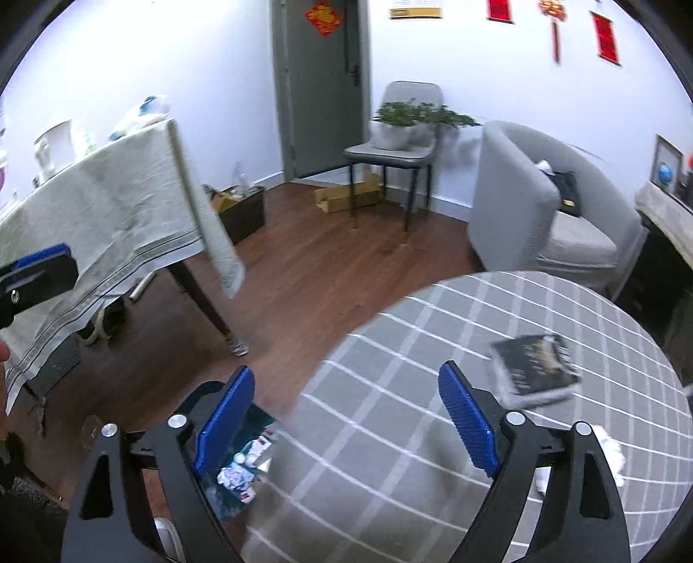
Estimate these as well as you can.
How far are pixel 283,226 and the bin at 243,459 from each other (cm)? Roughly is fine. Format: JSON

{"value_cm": 128}

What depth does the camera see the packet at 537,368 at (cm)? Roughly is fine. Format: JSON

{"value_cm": 15}

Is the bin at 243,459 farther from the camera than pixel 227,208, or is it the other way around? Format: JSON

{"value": "pixel 227,208"}

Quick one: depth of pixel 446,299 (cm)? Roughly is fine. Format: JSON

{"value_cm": 24}

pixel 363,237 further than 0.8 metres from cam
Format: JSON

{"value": true}

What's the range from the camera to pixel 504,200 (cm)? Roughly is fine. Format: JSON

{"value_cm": 76}

